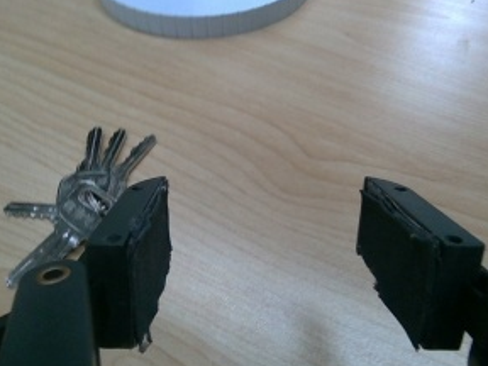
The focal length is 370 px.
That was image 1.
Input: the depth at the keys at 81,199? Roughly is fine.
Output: Approx. 16 centimetres
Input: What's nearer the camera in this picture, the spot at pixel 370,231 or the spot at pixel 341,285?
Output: The spot at pixel 370,231
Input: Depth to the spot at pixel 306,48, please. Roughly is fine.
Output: Approx. 24 centimetres
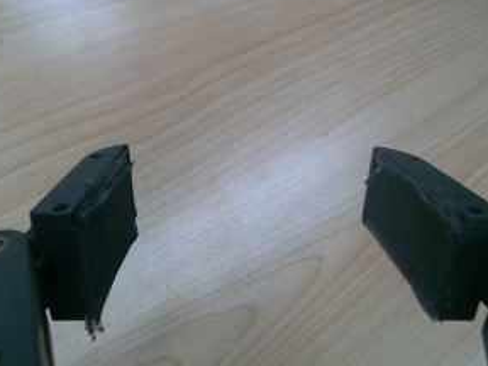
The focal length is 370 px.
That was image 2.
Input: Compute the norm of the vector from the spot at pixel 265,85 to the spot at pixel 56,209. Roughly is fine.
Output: Approx. 17 centimetres
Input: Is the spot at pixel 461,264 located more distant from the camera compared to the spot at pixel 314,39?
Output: No
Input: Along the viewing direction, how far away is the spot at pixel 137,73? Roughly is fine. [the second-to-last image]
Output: Approx. 22 centimetres
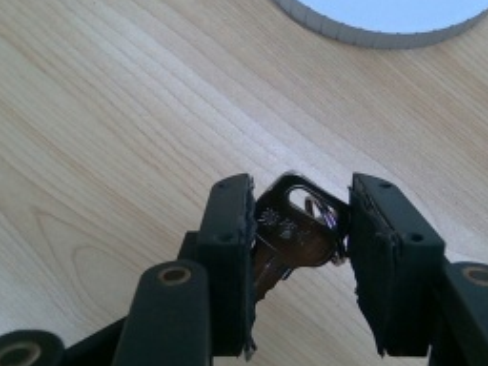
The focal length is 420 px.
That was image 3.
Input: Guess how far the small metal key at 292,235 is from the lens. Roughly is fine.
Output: Approx. 10 centimetres
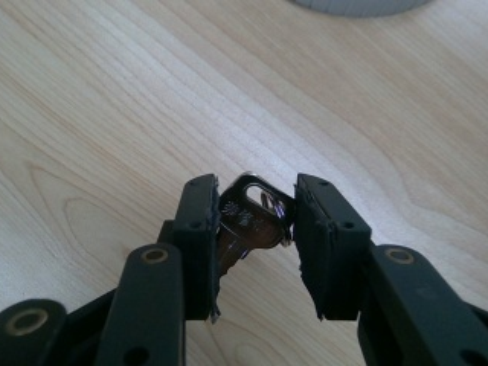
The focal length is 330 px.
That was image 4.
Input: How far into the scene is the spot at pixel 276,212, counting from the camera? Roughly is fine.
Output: Approx. 10 centimetres
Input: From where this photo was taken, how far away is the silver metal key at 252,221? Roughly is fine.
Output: Approx. 9 centimetres
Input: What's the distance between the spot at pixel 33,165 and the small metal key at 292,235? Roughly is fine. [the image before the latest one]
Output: Approx. 18 centimetres
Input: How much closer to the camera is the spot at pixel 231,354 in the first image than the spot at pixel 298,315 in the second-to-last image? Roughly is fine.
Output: 7 centimetres
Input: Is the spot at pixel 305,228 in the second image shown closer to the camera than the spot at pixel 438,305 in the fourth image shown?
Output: No
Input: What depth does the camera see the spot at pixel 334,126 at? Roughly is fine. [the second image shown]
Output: Approx. 21 centimetres
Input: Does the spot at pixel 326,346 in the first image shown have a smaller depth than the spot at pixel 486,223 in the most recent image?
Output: Yes
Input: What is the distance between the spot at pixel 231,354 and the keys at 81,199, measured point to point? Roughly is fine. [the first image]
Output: Approx. 9 centimetres
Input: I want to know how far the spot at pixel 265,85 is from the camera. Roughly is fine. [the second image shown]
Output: Approx. 22 centimetres
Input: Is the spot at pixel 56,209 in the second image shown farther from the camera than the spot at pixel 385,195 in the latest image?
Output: No
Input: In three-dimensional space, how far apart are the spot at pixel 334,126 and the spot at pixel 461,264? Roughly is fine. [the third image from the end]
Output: Approx. 15 centimetres
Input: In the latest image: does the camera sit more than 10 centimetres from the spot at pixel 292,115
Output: Yes
